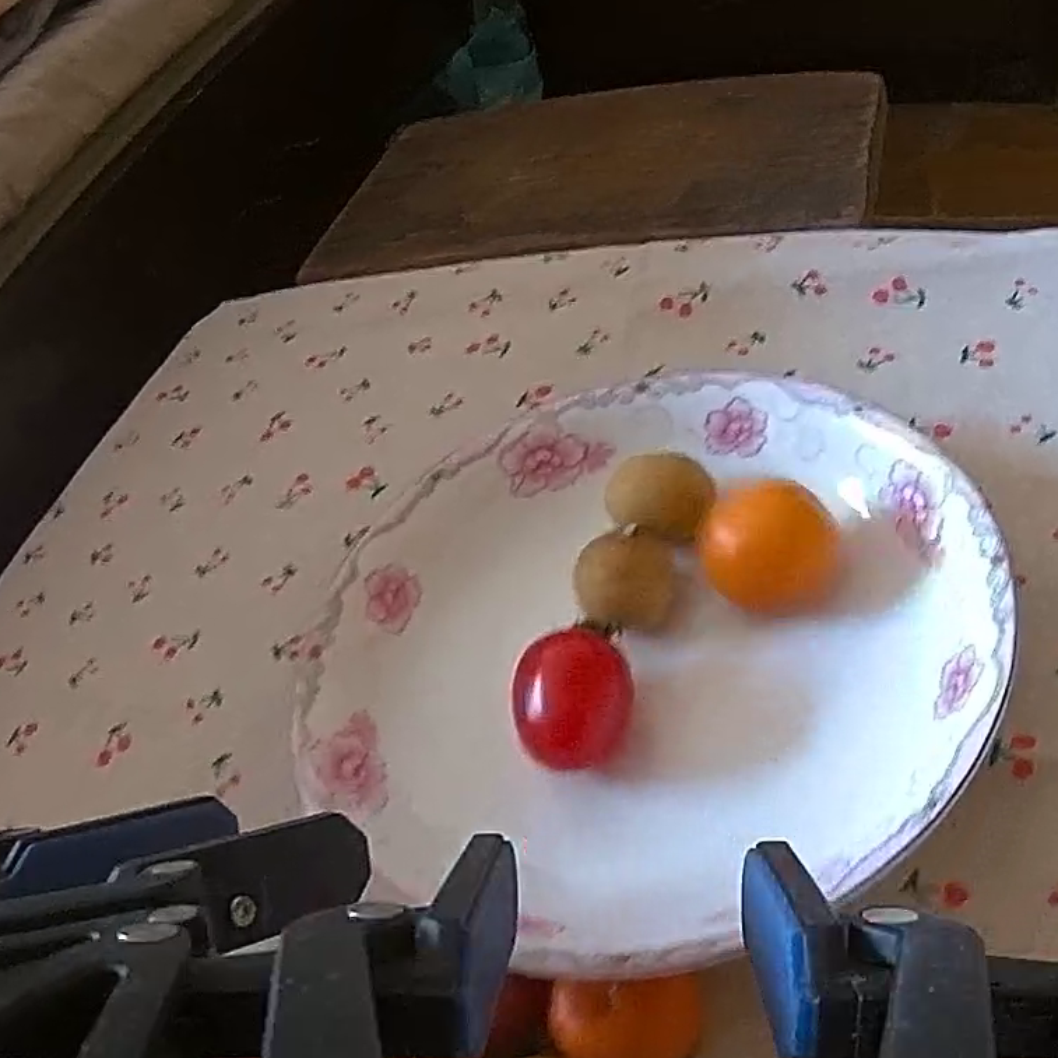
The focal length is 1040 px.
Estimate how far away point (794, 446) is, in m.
0.295
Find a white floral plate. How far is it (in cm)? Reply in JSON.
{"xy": [837, 726], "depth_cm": 25.1}
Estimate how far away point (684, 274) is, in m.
0.388
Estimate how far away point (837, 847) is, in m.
0.219
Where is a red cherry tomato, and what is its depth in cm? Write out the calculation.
Location: (573, 682)
Endpoints: (573, 628), (573, 769)
Size in pixels = 769 − 628 = 141 px
Actual size ≈ 3.5 cm
Distance from the camera = focal length × actual size / size in pixels = 1040 × 3.5 / 141 = 25.8 cm
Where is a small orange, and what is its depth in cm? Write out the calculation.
Location: (767, 542)
Endpoints: (702, 567), (837, 526)
Size in pixels = √((837 − 702)² + (567 − 526)²) = 141 px
Actual size ≈ 3.7 cm
Distance from the camera = focal length × actual size / size in pixels = 1040 × 3.7 / 141 = 27.3 cm
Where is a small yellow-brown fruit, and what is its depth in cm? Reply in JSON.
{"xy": [658, 492], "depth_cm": 28.8}
